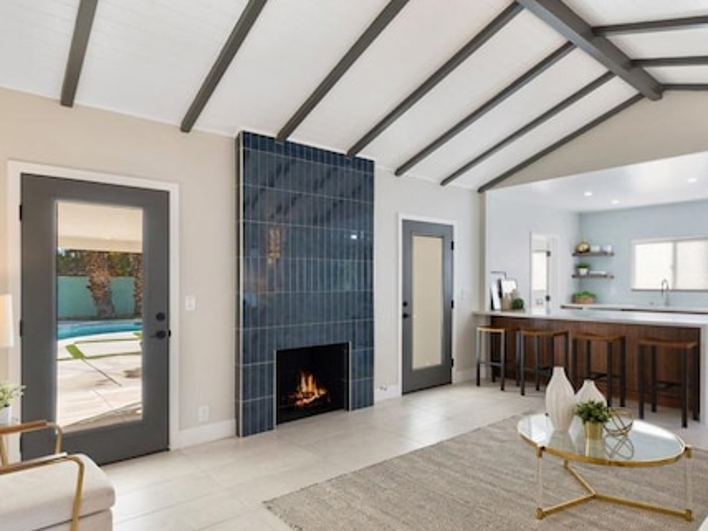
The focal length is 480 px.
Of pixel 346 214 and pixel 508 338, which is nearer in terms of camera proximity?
pixel 346 214

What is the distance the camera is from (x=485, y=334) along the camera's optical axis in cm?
649

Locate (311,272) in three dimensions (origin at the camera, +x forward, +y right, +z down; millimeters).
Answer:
(4826, -406, 71)

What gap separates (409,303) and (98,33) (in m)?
3.98

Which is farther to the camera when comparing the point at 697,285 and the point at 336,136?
the point at 697,285

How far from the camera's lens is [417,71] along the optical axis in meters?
3.98

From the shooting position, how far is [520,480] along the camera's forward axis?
318 centimetres

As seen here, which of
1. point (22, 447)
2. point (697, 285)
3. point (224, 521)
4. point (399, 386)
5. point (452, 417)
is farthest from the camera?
point (697, 285)

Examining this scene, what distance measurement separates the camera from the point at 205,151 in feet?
14.1

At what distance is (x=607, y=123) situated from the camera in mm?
5259

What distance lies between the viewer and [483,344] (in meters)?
6.51

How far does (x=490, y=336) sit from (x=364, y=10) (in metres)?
4.64

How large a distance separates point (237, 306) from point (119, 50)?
214 cm

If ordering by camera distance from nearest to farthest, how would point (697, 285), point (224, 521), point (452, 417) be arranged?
point (224, 521)
point (452, 417)
point (697, 285)

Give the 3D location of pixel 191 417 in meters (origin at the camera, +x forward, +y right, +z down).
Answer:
(4.14, -1.37, 1.30)

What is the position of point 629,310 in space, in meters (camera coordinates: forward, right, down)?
(7.21, 4.31, 0.70)

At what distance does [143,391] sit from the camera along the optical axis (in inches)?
154

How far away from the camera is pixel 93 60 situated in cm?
330

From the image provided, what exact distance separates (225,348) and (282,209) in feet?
4.52

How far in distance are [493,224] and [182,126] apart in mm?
4344

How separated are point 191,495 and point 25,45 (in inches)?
117

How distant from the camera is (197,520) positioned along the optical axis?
283 cm

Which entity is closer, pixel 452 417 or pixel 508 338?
pixel 452 417
